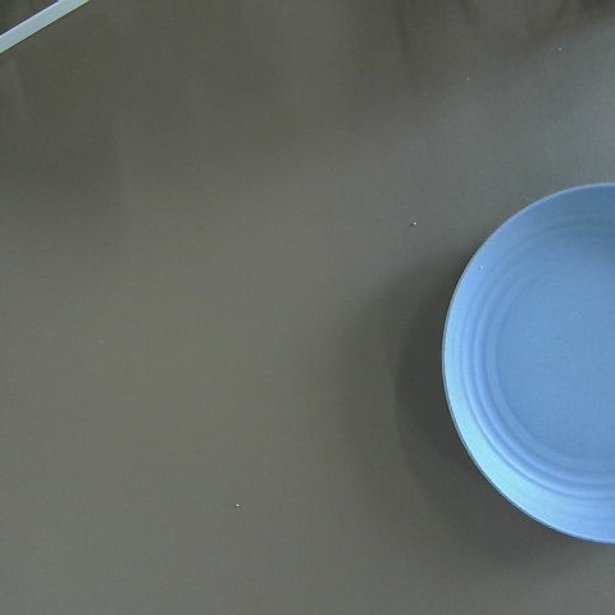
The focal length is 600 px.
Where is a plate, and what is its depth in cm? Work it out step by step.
Location: (554, 349)
Edges: (553, 195), (553, 527)
Span in pixels = 527 - 195 = 332 px
Real span ≈ 21.0 cm
Depth = focal length · real span / span in pixels = 600 · 21.0 / 332 = 38.0 cm
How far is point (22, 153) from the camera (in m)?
0.402
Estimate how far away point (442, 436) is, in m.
0.395
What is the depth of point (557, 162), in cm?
40.9
